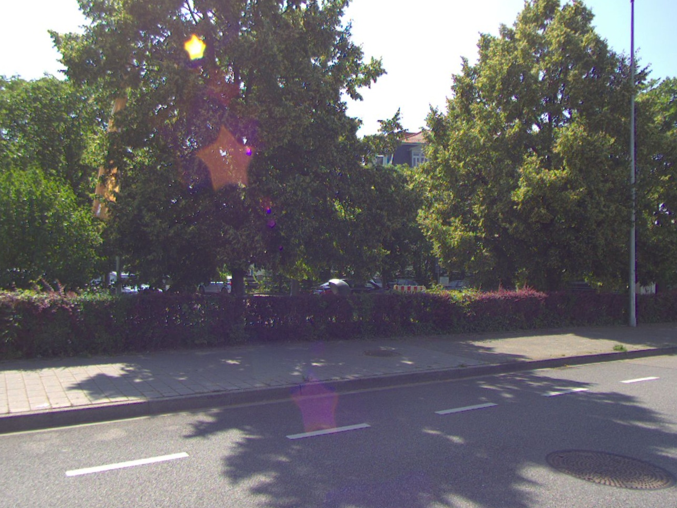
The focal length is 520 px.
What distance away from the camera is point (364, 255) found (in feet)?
41.6

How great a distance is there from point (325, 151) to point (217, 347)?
4300mm

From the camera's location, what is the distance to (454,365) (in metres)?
8.57

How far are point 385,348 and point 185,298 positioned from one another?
377 centimetres

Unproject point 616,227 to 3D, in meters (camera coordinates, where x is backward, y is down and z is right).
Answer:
(-16.88, -0.78, 8.49)

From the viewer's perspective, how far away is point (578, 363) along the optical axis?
9.75m

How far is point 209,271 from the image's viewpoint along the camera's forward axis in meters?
13.3

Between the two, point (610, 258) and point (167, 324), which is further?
point (610, 258)

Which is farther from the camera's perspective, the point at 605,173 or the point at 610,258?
the point at 610,258

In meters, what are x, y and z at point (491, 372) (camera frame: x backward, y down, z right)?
(-8.54, 1.83, 2.43)

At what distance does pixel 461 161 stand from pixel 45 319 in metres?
14.1

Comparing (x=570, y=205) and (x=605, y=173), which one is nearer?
(x=570, y=205)

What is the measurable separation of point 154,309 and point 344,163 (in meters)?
5.30

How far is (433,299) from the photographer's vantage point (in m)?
12.7

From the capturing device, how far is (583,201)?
52.5 feet

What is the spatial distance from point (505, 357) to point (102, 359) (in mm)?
6820

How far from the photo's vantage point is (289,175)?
35.7 ft

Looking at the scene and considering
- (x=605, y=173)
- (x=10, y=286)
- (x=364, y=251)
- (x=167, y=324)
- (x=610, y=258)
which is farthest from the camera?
(x=610, y=258)

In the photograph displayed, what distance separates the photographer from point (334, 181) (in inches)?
456

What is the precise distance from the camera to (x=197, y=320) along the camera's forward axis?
919 centimetres

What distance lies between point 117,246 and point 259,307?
313 cm

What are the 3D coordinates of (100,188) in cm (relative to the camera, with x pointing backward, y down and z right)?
(-1164, -146, -552)

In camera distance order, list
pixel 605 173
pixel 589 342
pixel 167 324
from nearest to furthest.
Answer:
1. pixel 167 324
2. pixel 589 342
3. pixel 605 173
